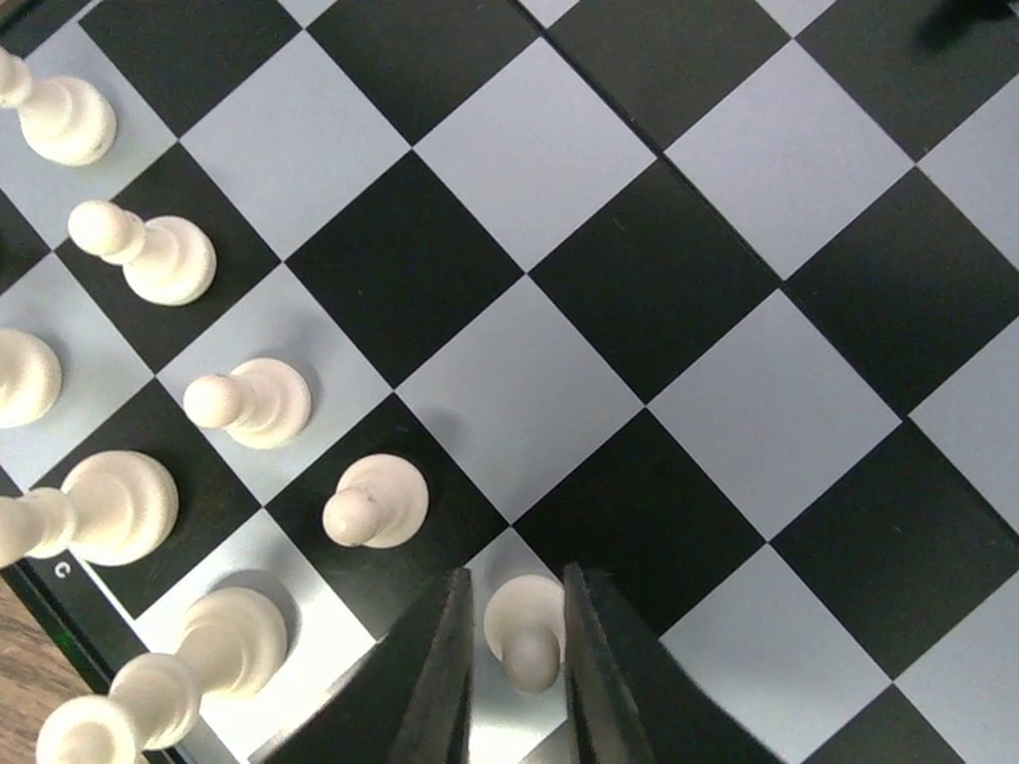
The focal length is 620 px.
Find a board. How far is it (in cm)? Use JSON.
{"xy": [656, 269], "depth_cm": 11.0}
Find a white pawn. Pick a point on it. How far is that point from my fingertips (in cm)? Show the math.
Where the fingertips would meet: at (516, 606), depth ≈ 9.5 cm
White pawn: at (164, 253), depth ≈ 10.4 cm
Ahead = object depth - fingertip depth = 10.4 - 9.5 = 0.9 cm
Right of the fingertips ≈ -5.9 cm
Down from the fingertips ≈ -5.6 cm
Distance = sqrt(ahead^2 + right^2 + down^2) = sqrt(0.9^2 + (-5.9)^2 + (-5.6)^2) = 8.2 cm
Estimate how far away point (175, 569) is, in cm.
11.1
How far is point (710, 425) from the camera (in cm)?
10.9
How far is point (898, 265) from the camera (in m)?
0.109
